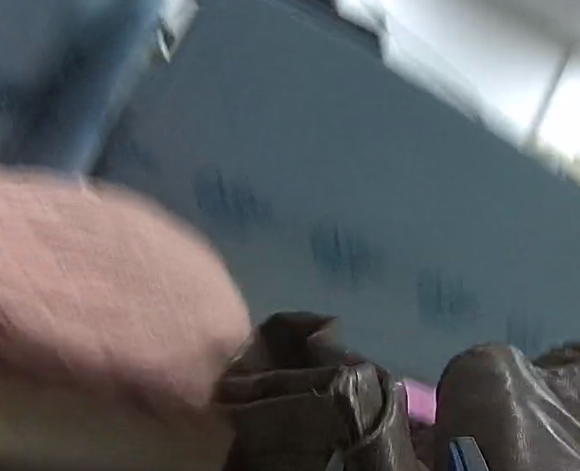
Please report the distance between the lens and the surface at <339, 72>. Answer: about 39.9 centimeters
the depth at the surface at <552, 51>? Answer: about 403.1 centimeters
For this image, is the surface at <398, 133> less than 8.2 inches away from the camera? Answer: no
